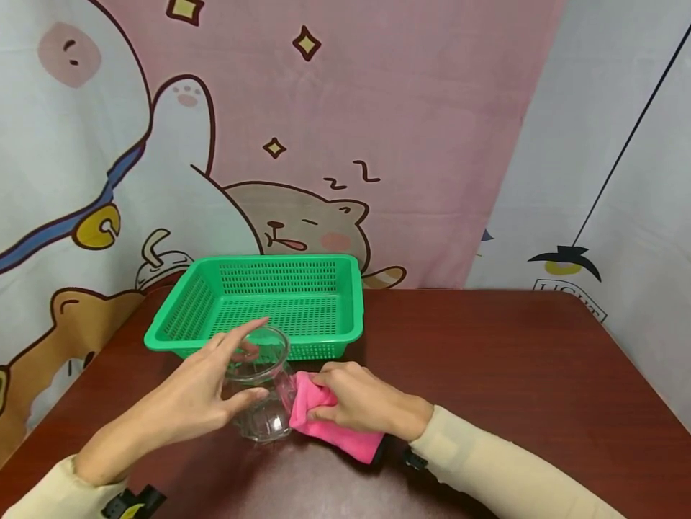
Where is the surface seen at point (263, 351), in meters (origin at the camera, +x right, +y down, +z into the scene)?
(-0.117, 0.147, 0.498)

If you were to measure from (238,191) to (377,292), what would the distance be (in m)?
0.390

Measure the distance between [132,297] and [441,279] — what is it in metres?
0.679

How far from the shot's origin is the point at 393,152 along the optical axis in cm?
59.0

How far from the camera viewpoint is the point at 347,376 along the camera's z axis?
0.449m

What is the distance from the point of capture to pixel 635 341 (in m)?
0.608

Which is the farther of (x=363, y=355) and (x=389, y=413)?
(x=363, y=355)

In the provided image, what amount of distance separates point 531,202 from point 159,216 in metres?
0.771

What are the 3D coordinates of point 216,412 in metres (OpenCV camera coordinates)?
(-0.137, 0.181, 0.371)

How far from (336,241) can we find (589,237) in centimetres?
55.0

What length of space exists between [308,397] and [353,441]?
9.0 cm

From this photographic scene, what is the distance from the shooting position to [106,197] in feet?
2.029

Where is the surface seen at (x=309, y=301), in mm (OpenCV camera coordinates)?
(-79, 103, 765)

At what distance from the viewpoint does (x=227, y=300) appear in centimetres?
77.5

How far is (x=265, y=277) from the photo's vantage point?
76.5cm

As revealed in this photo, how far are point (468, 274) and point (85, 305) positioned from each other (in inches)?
30.16

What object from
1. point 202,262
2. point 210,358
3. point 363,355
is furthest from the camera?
point 202,262

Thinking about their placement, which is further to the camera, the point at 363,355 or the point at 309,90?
the point at 363,355

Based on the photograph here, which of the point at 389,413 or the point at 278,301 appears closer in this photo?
the point at 389,413

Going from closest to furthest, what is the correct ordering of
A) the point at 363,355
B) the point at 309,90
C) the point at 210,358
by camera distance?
the point at 210,358 → the point at 309,90 → the point at 363,355

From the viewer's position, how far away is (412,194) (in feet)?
2.094

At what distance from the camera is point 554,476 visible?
36.1 centimetres

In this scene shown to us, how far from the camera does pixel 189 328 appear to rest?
2.174ft
